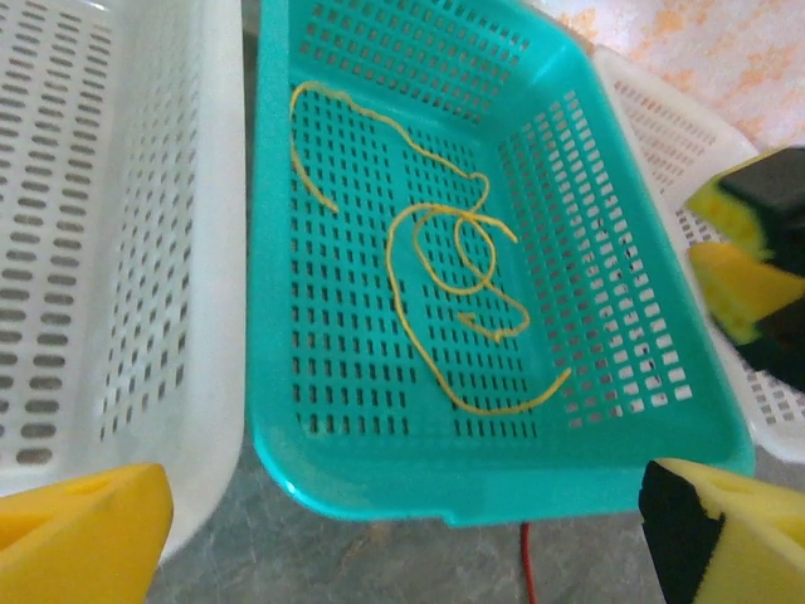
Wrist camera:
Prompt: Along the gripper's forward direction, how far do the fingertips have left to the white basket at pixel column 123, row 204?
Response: 15.2 cm

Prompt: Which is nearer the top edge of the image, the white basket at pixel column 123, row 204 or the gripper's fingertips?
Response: The white basket at pixel column 123, row 204

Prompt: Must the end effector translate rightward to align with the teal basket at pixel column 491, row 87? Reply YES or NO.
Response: YES

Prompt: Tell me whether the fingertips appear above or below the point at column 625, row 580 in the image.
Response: Above

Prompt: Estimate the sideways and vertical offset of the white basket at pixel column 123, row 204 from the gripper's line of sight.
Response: Left by 12.9 cm, up by 1.4 cm

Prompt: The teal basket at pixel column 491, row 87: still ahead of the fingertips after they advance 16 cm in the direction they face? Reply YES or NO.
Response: YES

